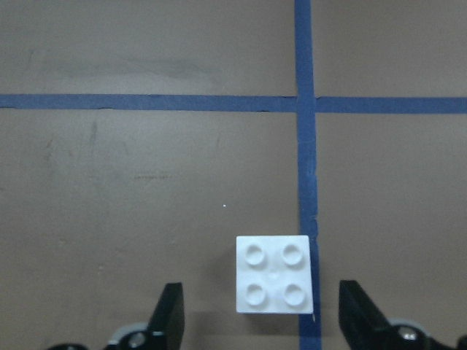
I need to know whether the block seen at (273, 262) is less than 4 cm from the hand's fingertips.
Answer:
yes
